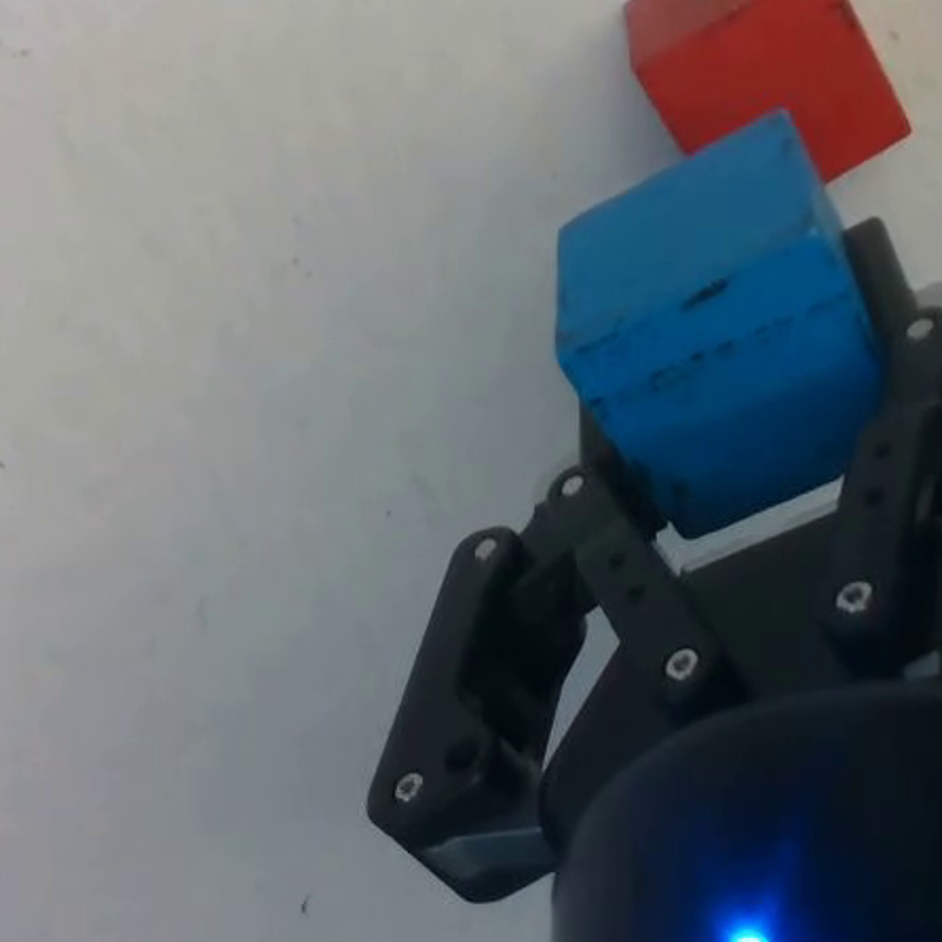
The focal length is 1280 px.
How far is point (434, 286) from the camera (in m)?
0.38
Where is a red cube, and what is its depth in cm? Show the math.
Location: (767, 70)
Edges: (641, 86), (892, 86)
Apparent size = 892 - 641 = 251 px
Physical size: about 5.8 cm
Distance = focal length * physical size / apparent size = 1280 * 5.8 / 251 = 29.6 cm
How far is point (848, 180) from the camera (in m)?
0.36
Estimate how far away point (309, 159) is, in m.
0.36
